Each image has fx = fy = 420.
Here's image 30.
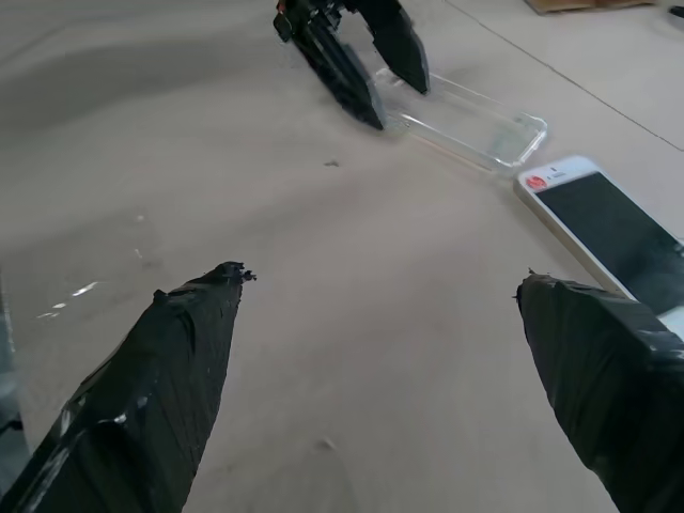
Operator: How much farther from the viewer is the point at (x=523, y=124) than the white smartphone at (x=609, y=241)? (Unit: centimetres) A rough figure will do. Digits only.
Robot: 6
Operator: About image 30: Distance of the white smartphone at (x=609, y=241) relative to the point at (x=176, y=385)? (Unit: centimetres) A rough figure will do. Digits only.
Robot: 23
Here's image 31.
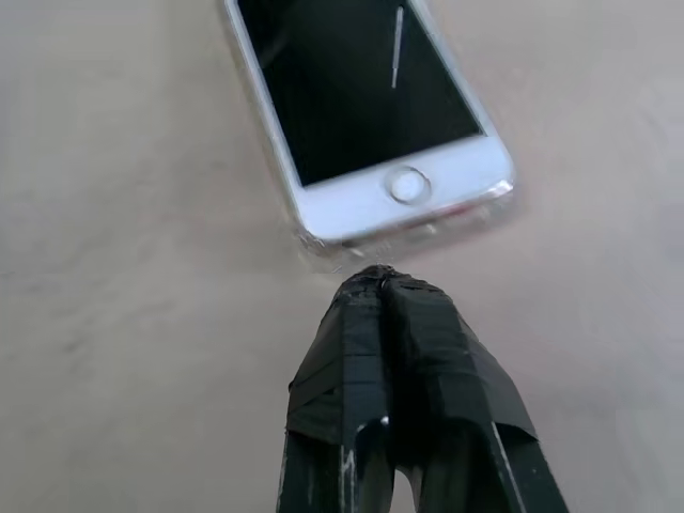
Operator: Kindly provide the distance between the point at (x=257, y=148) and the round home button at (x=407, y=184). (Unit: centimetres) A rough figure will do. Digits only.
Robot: 4
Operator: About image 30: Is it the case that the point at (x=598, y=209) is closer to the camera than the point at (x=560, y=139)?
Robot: Yes
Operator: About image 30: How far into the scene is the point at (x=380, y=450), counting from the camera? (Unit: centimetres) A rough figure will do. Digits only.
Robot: 15
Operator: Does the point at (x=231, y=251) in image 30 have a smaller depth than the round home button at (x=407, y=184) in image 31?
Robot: No
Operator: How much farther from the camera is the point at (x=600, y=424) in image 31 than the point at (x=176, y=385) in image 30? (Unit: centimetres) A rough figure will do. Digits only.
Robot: 3
